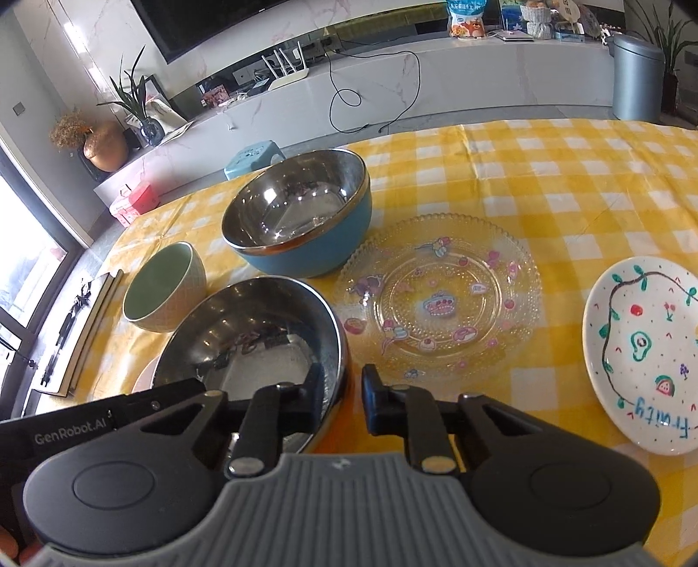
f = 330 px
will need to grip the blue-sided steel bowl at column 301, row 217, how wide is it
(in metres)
Probably around 0.117 metres.
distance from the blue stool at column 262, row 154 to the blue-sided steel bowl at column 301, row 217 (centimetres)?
~102.7 centimetres
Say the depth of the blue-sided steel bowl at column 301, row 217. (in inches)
I'd say 11.0 inches.
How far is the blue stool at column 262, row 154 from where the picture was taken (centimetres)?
Somewhere near 115.1 centimetres.
